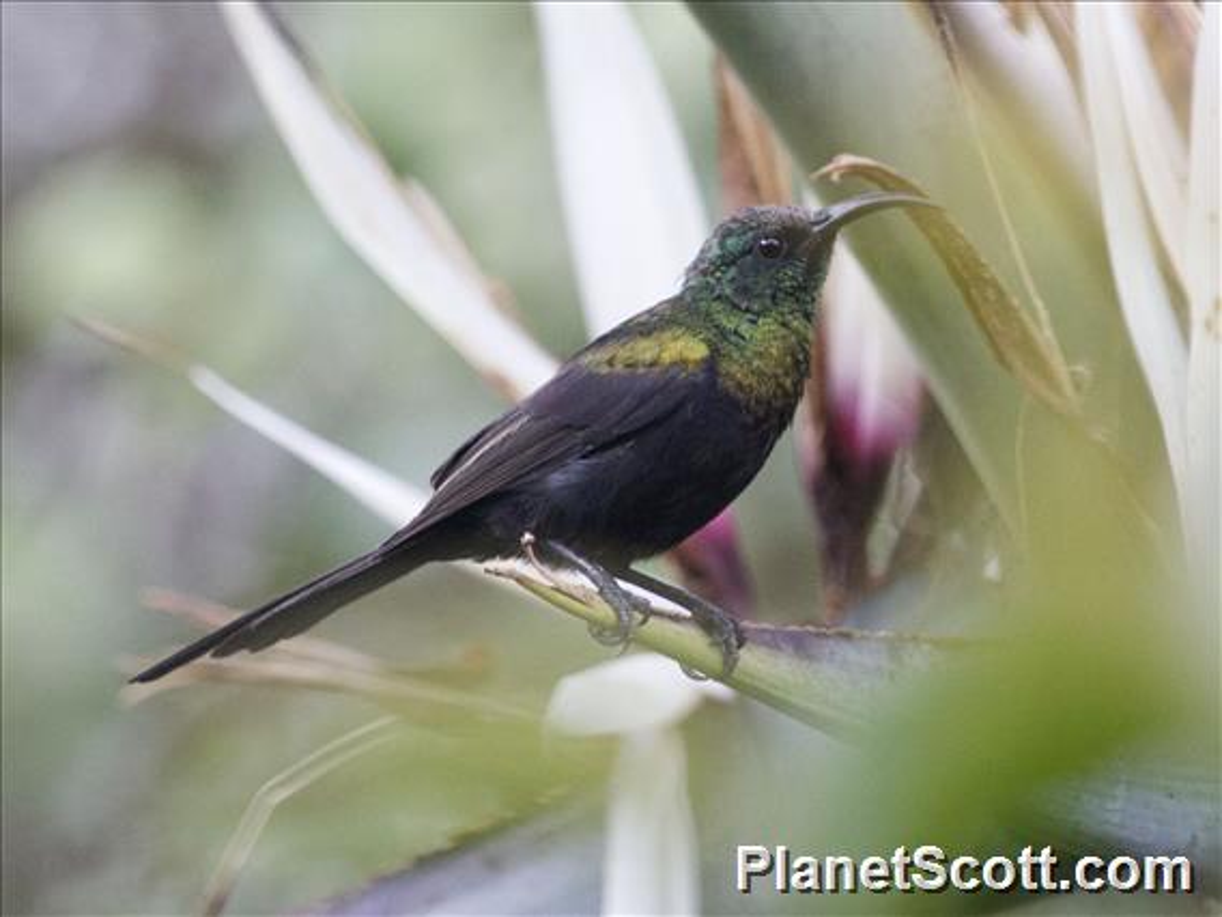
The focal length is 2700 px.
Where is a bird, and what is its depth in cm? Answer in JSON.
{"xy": [616, 438], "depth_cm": 45.7}
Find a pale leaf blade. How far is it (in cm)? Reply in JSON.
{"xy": [280, 429], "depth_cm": 46.3}
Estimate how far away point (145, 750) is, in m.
0.543
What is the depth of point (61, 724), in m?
0.545
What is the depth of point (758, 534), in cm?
48.5
